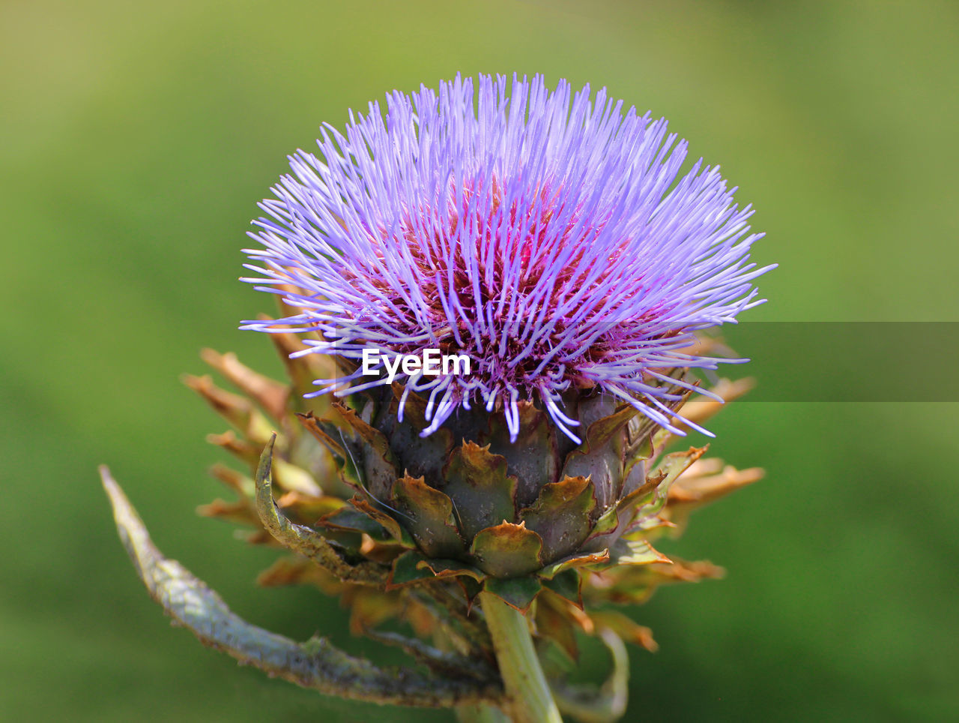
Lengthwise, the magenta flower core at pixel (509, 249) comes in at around 9.8 cm.
